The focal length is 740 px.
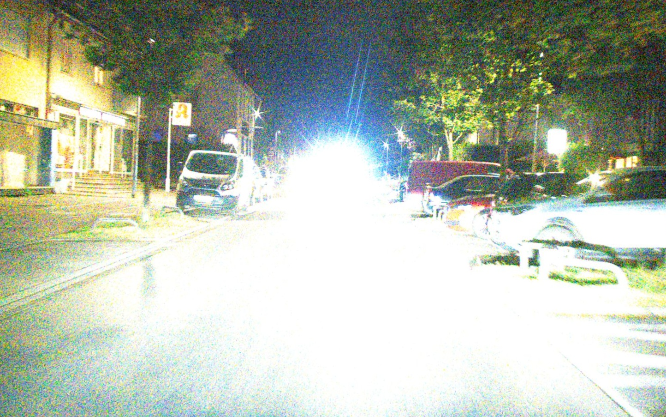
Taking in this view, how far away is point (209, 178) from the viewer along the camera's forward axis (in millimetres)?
23501

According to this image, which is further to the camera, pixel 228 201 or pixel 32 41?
pixel 32 41

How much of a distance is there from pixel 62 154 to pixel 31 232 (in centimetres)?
1689

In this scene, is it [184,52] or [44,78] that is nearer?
[184,52]

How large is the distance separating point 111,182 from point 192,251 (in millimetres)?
21092

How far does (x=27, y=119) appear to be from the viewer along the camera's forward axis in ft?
87.4

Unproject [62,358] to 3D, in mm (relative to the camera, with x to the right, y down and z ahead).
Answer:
(-2158, 1134, 6116)

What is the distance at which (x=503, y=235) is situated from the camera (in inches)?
483

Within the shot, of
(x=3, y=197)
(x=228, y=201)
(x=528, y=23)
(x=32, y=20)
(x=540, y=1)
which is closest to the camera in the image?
(x=540, y=1)

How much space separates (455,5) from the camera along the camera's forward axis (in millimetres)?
19638

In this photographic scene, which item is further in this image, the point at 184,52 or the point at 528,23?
the point at 528,23

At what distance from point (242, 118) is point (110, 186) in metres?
26.0

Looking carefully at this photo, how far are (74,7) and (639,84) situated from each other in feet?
80.3

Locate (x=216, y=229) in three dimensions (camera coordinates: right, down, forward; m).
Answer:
(-2.84, 0.48, 18.36)

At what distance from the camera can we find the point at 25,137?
28772 mm

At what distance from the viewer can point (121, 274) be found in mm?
10668

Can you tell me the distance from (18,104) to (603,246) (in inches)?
891

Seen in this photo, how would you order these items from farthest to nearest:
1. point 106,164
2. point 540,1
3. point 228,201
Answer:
1. point 106,164
2. point 228,201
3. point 540,1

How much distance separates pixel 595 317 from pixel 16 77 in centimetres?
2443

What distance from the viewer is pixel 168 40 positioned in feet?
56.6

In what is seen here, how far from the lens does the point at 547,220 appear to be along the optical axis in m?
11.8

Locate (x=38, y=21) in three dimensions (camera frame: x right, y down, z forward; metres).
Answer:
(-11.15, -6.79, 28.60)

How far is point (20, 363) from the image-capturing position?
19.4ft
